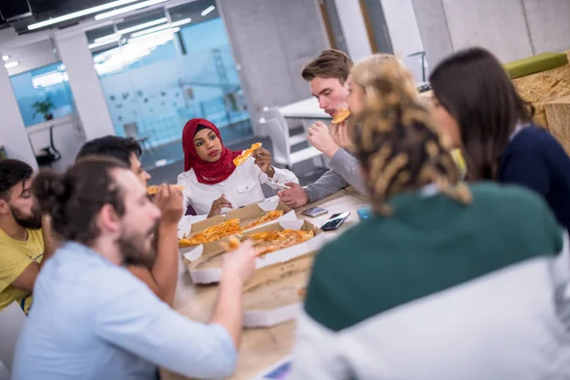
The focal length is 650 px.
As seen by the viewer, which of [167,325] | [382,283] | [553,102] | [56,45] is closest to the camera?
[382,283]

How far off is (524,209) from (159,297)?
1359mm

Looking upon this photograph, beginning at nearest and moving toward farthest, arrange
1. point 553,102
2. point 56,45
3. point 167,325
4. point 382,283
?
point 382,283 < point 167,325 < point 553,102 < point 56,45

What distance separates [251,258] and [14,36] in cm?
1210

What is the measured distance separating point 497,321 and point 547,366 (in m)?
0.14

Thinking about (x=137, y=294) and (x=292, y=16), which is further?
(x=292, y=16)

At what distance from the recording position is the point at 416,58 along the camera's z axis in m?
9.02

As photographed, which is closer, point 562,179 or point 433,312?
point 433,312

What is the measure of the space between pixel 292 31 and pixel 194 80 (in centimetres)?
226

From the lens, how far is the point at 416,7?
5.89m

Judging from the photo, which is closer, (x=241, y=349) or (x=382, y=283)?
(x=382, y=283)

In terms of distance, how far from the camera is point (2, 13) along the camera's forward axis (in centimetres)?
816

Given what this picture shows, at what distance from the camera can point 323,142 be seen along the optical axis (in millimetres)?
2674

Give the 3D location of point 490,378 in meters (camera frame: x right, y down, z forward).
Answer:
(0.32, 0.29, 1.01)

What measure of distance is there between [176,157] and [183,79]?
161cm

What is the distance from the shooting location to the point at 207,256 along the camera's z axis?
247cm

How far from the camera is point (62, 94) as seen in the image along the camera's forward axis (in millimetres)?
13066

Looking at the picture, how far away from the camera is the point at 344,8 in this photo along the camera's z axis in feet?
34.6

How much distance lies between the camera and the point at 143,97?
43.7ft

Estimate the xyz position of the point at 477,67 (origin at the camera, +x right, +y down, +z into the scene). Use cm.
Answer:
(45, -29, 153)

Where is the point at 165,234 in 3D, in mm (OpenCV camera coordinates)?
(-408, 152, 2212)

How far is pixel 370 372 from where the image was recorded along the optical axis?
100 cm

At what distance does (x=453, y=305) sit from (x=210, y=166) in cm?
295
